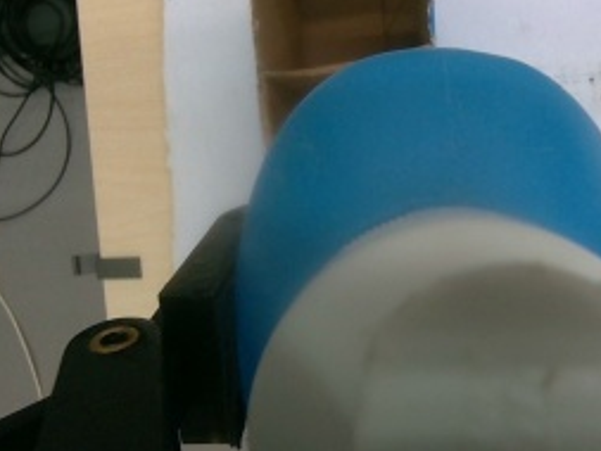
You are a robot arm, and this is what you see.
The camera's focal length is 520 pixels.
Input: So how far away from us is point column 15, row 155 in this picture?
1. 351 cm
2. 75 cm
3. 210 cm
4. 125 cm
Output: 4
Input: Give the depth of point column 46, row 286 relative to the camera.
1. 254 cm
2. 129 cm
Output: 2
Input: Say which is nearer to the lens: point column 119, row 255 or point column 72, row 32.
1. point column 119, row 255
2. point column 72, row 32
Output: 1
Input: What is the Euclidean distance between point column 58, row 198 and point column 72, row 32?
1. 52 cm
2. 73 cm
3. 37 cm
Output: 3
